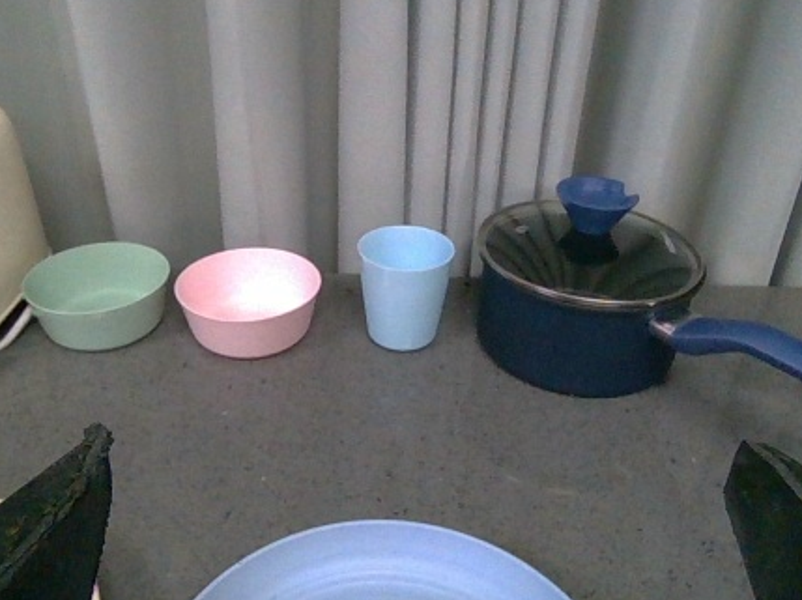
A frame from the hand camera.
Prompt: To get the green bowl at pixel 120,275 out of the picture by the shortest sideways route, do I slide it left or right?
Response: left

Prompt: Is it true that the green bowl at pixel 120,275 is anywhere but the right half of the image?
Response: yes

Prompt: Left or right: which direction should I push the pink bowl at pixel 245,300 to widen its gap from the photo's centre line?
Response: left

